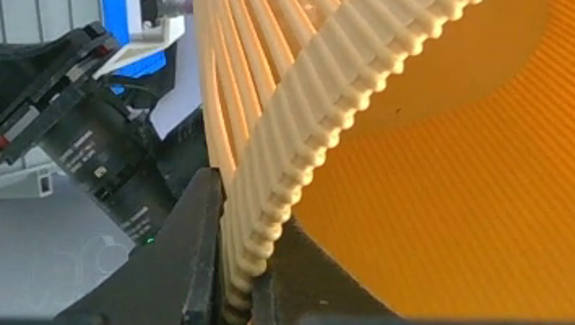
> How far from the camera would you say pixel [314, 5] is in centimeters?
approximately 9.2 centimetres
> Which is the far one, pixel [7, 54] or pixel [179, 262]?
pixel [7, 54]
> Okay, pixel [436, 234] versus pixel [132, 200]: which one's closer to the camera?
pixel [436, 234]
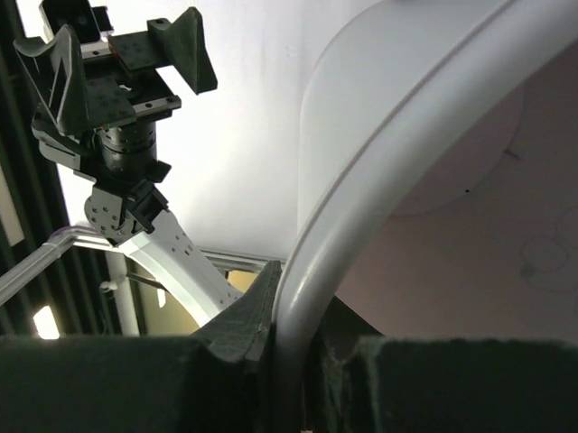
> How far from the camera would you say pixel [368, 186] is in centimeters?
approximately 7.0 centimetres
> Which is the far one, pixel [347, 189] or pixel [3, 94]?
pixel [3, 94]
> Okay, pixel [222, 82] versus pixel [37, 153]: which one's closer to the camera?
pixel [222, 82]
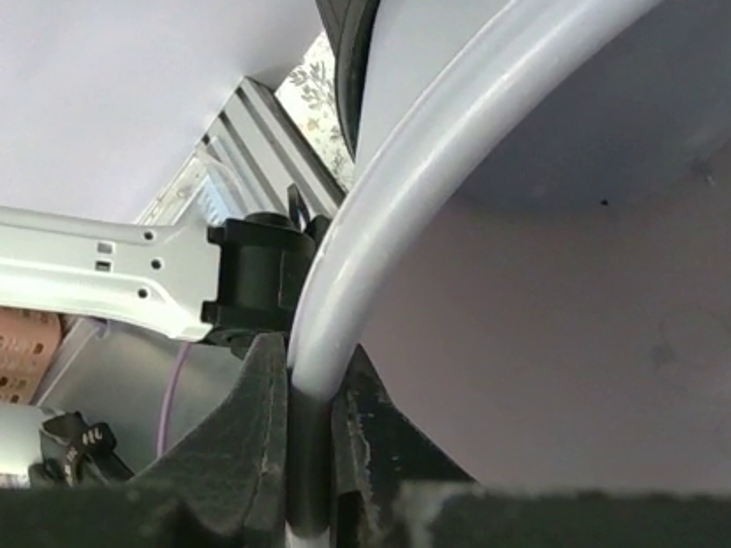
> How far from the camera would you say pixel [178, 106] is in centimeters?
approximately 73.8 centimetres
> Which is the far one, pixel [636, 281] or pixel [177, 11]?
pixel [177, 11]
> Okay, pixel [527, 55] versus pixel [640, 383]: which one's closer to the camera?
pixel [527, 55]
